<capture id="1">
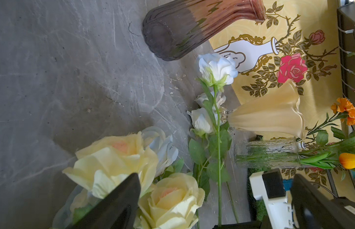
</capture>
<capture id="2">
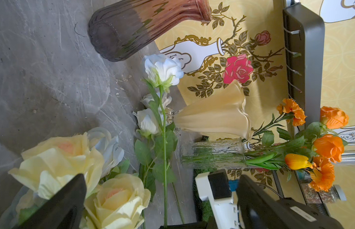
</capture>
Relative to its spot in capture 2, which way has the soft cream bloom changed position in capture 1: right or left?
right
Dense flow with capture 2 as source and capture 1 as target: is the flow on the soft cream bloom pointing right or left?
right
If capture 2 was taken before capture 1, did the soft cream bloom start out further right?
no
